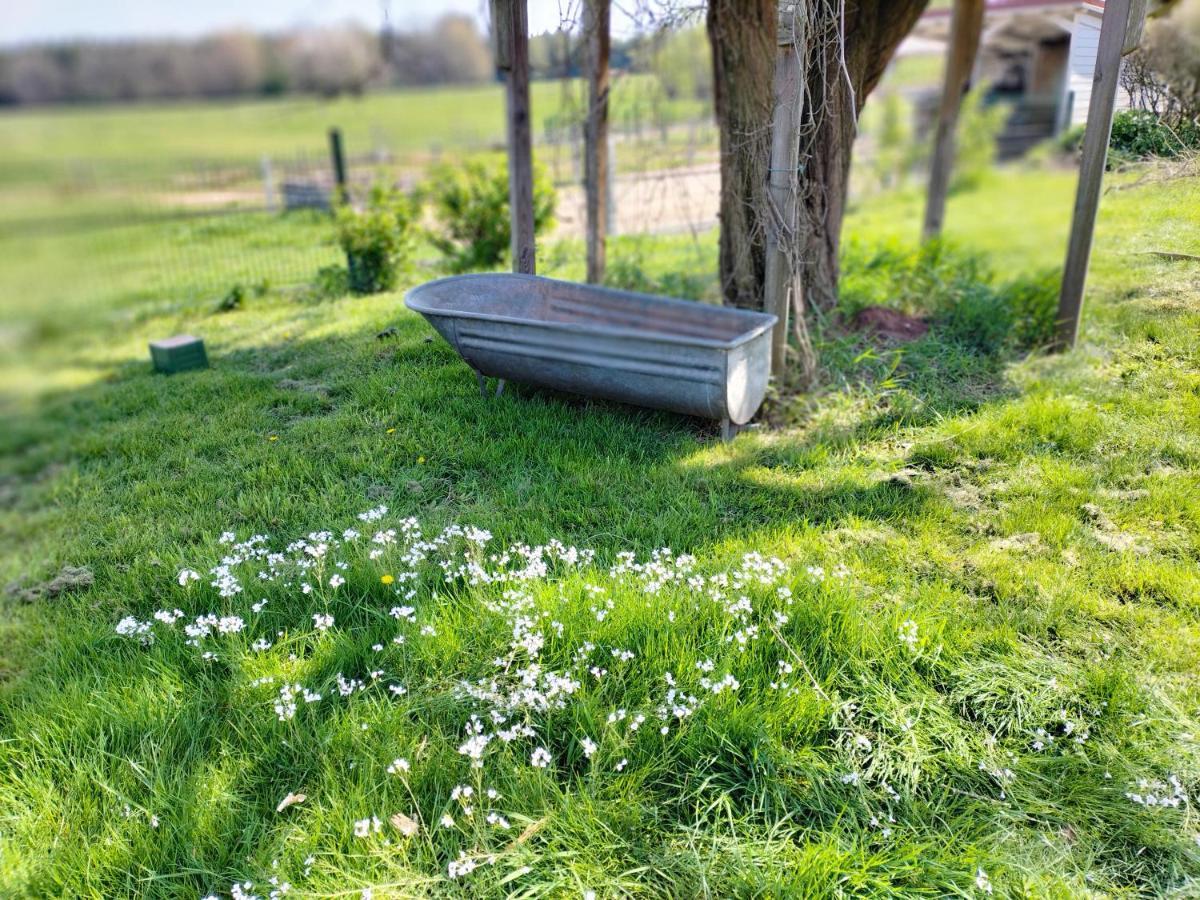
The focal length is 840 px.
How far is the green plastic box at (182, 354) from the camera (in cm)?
550.0
